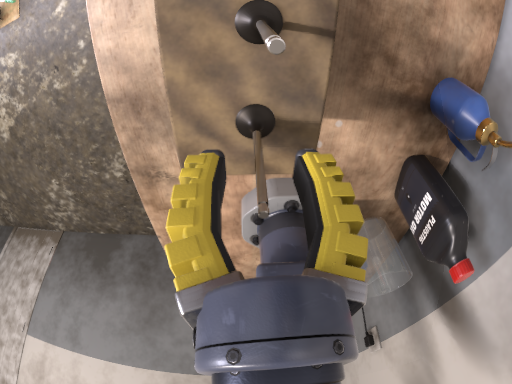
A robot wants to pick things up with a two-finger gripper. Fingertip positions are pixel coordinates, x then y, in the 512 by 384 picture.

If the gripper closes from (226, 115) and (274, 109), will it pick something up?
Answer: No

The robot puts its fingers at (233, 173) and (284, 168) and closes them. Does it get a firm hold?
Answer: Yes

